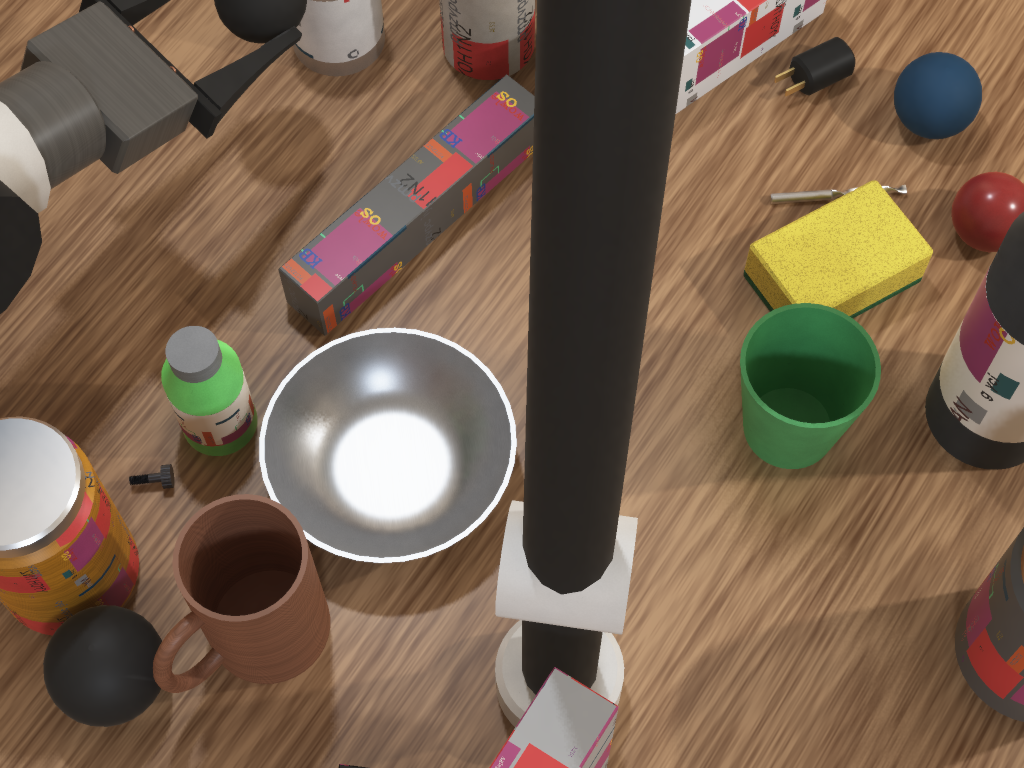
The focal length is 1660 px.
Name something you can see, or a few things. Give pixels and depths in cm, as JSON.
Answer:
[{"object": "mug", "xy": [241, 579], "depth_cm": 97.8}]

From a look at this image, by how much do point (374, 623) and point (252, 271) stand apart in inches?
9.94

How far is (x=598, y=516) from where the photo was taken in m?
0.689

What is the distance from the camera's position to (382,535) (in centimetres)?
98.5

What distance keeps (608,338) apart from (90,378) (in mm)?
562

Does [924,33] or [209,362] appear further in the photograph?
[924,33]

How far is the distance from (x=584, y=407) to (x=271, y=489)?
40.0 centimetres

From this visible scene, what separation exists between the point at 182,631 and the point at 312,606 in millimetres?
74

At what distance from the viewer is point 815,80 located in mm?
1114

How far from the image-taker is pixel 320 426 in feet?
3.329

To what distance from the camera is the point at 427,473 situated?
100.8 cm

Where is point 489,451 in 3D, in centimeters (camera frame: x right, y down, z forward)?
(-1.3, 4.0, 99.7)

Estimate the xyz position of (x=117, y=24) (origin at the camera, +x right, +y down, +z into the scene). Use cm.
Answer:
(-22.4, -20.4, 94.5)

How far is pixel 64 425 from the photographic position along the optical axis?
3.371 ft

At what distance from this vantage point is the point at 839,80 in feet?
3.707

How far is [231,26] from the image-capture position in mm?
1011

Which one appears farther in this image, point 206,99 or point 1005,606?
point 206,99

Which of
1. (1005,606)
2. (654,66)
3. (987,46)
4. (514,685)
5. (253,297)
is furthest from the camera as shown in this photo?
(987,46)
